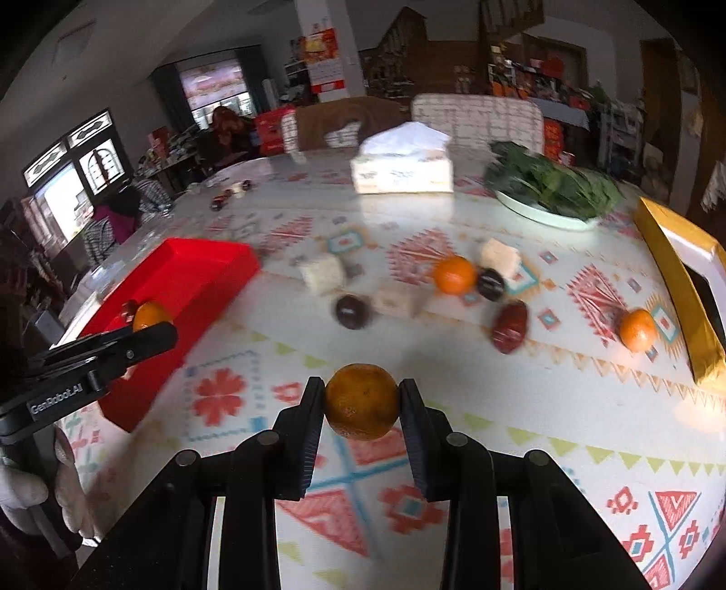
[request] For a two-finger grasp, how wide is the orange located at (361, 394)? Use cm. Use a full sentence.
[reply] The physical width of the orange located at (361, 394) comes out to 3.0 cm.
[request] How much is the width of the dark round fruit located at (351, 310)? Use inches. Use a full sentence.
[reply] The real-world width of the dark round fruit located at (351, 310) is close to 1.1 in.
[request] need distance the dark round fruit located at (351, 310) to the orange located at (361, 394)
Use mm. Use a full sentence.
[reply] The 3D distance between the dark round fruit located at (351, 310) and the orange located at (361, 394) comes to 106 mm.
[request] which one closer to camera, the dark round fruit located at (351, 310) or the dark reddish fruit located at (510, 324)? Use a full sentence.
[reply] Checking the dark round fruit located at (351, 310) against the dark reddish fruit located at (510, 324), the one with less depth is the dark reddish fruit.
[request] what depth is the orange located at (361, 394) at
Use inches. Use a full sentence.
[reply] Relative to the camera, the orange located at (361, 394) sits at a depth of 4.1 in.
